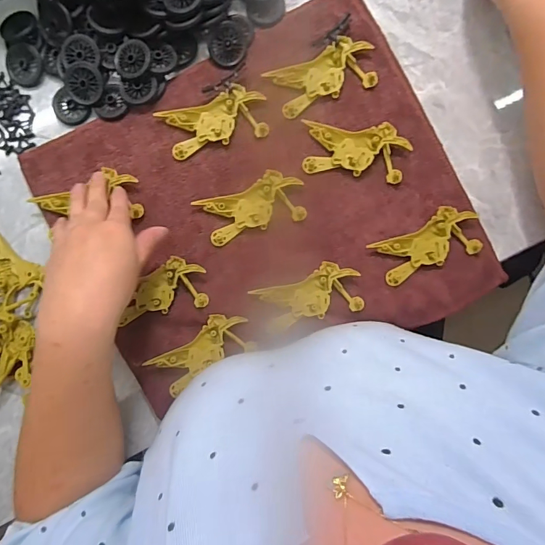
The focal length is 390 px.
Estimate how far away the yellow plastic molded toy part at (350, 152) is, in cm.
39.0
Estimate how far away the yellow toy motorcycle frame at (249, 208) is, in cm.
38.9
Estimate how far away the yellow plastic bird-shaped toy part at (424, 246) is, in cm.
38.9
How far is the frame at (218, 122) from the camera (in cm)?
38.9
